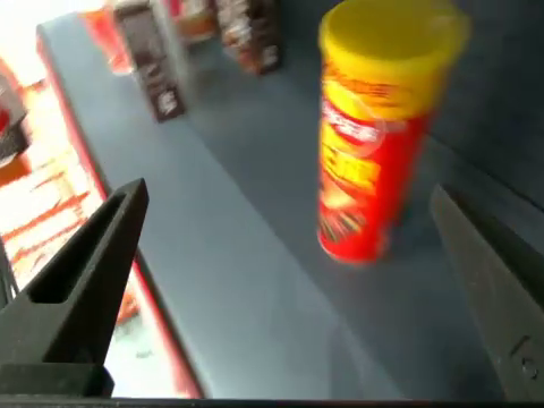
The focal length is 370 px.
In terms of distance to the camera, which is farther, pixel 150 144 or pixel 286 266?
pixel 150 144

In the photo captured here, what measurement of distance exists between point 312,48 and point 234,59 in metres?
0.172

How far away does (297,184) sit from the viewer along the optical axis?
0.422m

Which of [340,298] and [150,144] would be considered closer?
[340,298]

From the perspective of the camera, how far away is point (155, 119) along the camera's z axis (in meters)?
0.494

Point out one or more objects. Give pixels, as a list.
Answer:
- chips can (375, 135)

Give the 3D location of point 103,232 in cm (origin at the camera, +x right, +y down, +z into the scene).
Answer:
(-4.4, 0.7, 9.5)

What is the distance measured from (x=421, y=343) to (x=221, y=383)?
166 millimetres

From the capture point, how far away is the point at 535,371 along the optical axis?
75 mm

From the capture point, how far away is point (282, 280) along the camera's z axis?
351 millimetres

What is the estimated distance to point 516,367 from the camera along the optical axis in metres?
0.081

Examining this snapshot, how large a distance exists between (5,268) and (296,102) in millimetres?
441

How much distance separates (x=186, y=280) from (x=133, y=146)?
22.1 centimetres

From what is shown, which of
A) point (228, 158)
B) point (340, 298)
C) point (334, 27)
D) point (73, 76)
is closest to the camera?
point (334, 27)

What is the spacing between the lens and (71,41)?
2.222 feet

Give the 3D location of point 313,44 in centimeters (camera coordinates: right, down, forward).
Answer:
(4.9, -19.1, 44.3)

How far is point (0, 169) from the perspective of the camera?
650 mm

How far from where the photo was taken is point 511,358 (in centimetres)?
8.3
